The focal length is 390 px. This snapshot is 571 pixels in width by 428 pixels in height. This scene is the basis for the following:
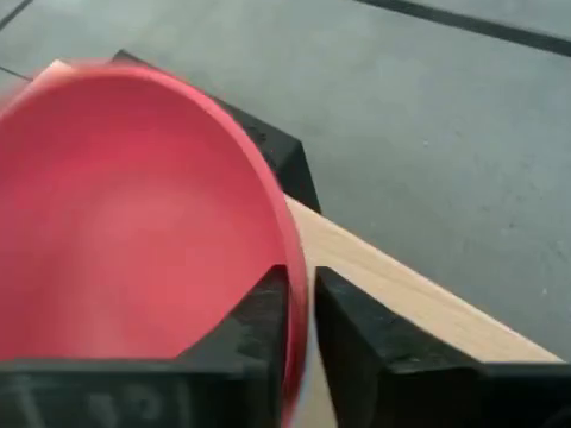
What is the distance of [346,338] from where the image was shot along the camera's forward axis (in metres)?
0.075

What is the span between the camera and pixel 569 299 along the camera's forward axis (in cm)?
102.7

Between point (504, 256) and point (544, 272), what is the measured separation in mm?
100

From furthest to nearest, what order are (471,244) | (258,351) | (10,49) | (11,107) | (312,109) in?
1. (10,49)
2. (312,109)
3. (471,244)
4. (11,107)
5. (258,351)

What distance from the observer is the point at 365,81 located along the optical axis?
148.4 cm

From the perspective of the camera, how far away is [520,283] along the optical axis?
106.4 cm

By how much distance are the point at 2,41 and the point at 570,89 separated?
2.723 m

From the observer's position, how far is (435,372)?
4.6 cm

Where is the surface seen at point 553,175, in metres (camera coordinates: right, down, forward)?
(0.804, -0.116, 1.188)

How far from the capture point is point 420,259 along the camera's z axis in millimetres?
1138

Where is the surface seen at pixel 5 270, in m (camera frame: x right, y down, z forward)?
(-0.119, 0.024, 0.154)

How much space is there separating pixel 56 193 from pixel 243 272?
89 mm

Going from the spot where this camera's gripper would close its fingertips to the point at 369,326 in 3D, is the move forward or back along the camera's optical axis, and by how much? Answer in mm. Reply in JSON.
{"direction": "back", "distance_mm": 40}

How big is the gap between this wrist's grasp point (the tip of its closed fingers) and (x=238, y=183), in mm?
44

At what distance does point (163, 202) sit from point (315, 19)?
177.2 cm

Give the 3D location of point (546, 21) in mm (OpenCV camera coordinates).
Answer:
(960, -709, 1458)

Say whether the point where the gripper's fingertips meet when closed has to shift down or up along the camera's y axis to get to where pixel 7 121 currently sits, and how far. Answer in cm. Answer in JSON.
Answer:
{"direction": "up", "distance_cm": 5.4}

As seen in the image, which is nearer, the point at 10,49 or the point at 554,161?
the point at 554,161

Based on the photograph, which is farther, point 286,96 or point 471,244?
point 286,96

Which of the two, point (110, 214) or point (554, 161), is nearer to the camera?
point (110, 214)

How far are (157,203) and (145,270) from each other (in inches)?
1.08

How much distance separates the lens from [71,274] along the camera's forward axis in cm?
15.7

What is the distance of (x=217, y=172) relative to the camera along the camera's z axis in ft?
0.450

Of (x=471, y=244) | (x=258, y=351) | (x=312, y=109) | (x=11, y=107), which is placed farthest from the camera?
(x=312, y=109)

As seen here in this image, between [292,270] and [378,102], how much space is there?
4.709 ft

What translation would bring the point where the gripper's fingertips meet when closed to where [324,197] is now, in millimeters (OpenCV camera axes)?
(121, -72, 1174)

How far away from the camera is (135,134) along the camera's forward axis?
14.3 cm
